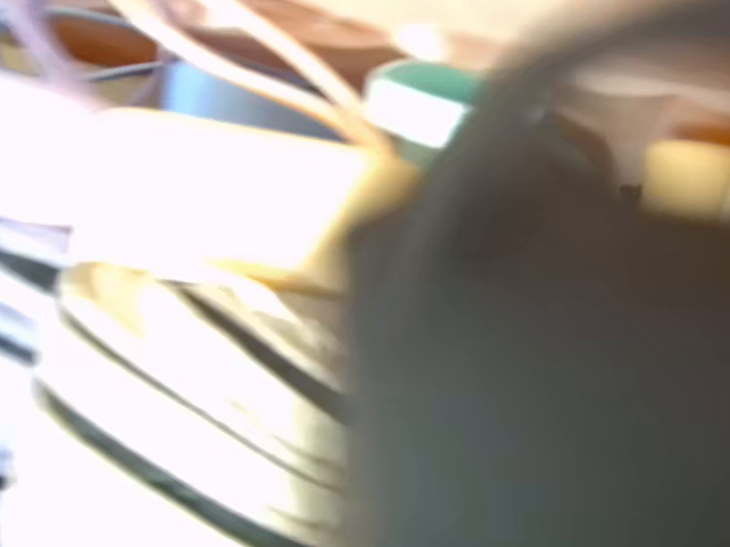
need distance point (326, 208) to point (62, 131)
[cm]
4.5 cm
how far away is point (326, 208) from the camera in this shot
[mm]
100 mm
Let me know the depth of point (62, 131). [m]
0.116 m
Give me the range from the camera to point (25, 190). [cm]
11.6 cm
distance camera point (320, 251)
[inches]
3.9 in
